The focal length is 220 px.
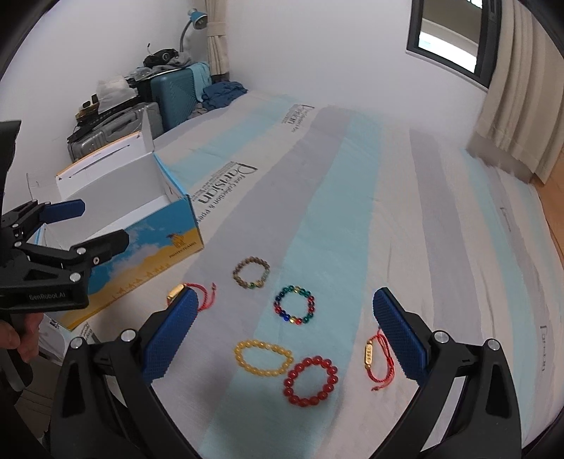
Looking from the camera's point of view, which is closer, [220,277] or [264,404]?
[264,404]

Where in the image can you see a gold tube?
(176, 292)

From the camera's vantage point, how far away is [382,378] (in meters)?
0.235

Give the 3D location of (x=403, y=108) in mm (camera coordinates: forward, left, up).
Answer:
(878, -595, 620)

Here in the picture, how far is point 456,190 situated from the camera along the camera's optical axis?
0.616 m

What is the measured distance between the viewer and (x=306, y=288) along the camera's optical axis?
342 millimetres

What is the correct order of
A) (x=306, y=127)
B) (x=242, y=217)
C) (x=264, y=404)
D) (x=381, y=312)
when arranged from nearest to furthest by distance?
(x=381, y=312) → (x=264, y=404) → (x=242, y=217) → (x=306, y=127)

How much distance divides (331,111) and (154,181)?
2.788 ft

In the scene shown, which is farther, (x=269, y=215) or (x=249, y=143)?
(x=249, y=143)

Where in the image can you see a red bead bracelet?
(311, 381)

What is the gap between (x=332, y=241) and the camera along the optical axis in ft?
1.379

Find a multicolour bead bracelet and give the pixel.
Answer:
[295, 304]

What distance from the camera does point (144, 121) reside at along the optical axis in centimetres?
42.1

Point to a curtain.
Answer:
[517, 106]

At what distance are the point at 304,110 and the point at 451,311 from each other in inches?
37.79

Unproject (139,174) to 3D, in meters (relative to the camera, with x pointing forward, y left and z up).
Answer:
(0.402, 0.341, 0.125)

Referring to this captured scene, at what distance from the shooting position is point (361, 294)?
0.337 metres

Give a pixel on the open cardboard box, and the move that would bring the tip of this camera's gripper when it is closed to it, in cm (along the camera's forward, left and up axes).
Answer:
(155, 247), offset (16.6, 20.9, 0.8)

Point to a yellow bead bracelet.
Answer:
[262, 357]

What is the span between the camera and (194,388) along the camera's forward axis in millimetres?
215

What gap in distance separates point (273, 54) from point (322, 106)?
0.416m

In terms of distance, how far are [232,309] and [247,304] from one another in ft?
0.079

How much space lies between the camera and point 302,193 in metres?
0.522
